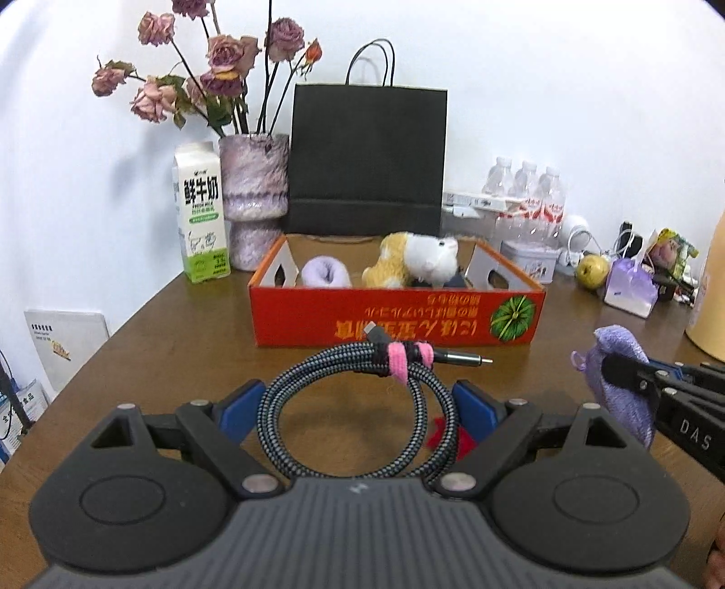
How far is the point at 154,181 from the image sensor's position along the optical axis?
0.60 m

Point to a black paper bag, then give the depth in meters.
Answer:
[367,159], 0.511 meters

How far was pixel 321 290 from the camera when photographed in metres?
0.33

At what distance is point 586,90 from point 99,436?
3.014ft

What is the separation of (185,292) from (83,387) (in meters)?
0.26

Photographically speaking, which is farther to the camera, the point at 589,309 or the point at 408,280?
the point at 589,309

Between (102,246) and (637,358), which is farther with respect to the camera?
(102,246)

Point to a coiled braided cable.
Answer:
[354,408]

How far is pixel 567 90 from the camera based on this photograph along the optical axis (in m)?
0.54

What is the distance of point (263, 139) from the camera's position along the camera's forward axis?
0.48 metres

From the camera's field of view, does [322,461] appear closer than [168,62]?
Yes

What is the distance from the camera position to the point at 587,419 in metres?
0.08

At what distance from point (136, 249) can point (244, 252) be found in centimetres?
33.9

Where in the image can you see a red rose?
(464, 444)

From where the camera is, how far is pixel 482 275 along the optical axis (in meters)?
0.51

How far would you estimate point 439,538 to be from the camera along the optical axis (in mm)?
44

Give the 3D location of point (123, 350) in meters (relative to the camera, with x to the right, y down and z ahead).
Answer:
(-0.280, 0.058, 0.326)

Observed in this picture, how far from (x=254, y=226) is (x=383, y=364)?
0.46 metres

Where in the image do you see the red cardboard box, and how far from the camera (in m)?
[394, 320], 0.346 m

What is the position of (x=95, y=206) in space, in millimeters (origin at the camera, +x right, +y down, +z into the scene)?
(-641, -229, 608)

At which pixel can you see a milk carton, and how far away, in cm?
[200, 213], 48.7 cm

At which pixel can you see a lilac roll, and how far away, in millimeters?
(324,274), 397 millimeters

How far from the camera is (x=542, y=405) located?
0.890ft
